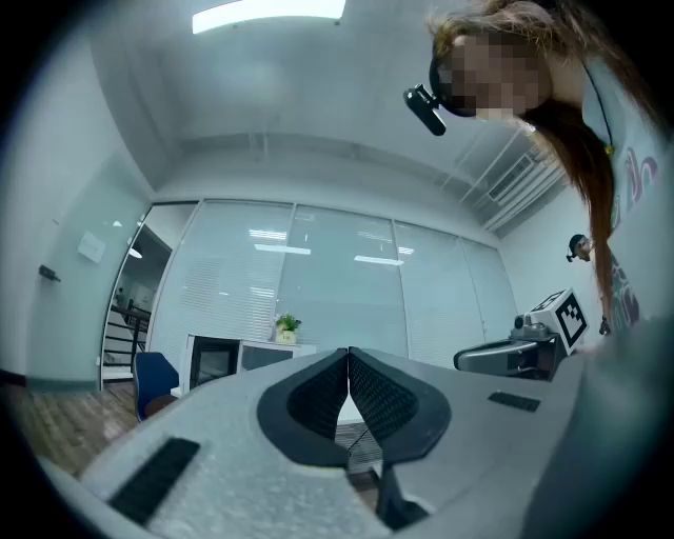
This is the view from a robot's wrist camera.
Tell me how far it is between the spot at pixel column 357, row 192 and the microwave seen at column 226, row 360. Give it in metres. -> roughly 2.0 meters
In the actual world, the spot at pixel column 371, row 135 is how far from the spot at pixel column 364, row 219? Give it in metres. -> roughly 1.2 meters
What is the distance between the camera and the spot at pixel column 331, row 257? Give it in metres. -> roughly 1.4 meters
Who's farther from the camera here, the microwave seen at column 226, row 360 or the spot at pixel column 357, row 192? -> the spot at pixel column 357, row 192
